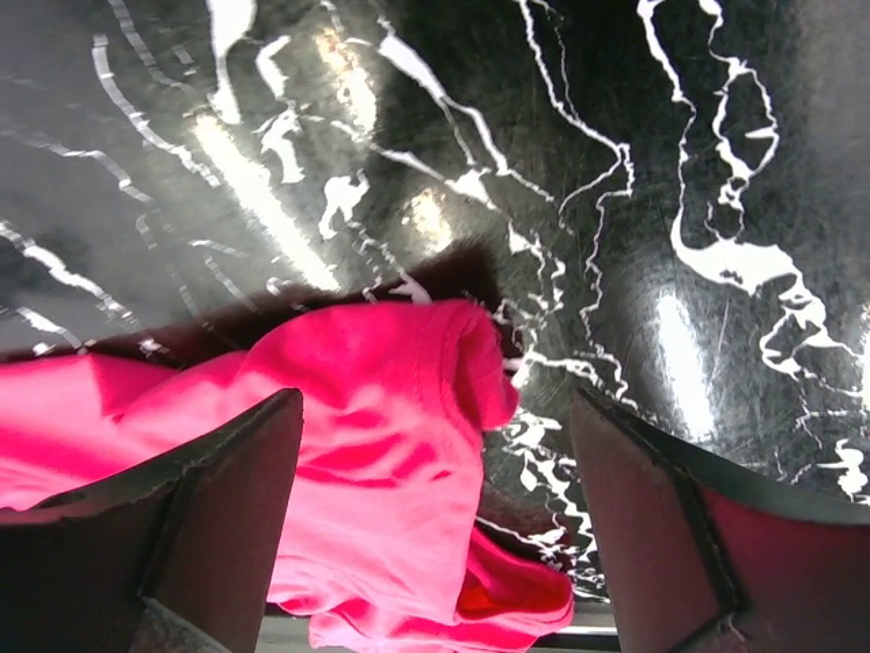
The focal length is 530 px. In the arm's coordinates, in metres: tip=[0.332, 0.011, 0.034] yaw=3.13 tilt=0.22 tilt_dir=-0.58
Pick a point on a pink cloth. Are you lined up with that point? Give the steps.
Pink cloth: at (390, 567)
Going straight down, the gripper lands at: (434, 401)
Error right in the picture ≈ -0.026 m
Error up in the picture ≈ -0.149 m
Picture right, in the arm's axes = (cos(yaw), sin(yaw)) = (cos(3.13), sin(3.13)) = (-1.000, 0.012)
Picture up, in the arm's axes = (-sin(yaw), cos(yaw)) = (-0.012, -1.000)
Move = error right × picture right + error up × picture up = -0.026 × (-1.000, 0.012) + (-0.149) × (-0.012, -1.000) = (0.028, 0.149) m
New position = tip + move = (0.332, 0.011) + (0.028, 0.149) = (0.360, 0.160) m
Length of the move = √(0.028² + 0.149²) = 0.152 m
Lined up (within 0.02 m)? 0.152 ≥ 0.02, so no
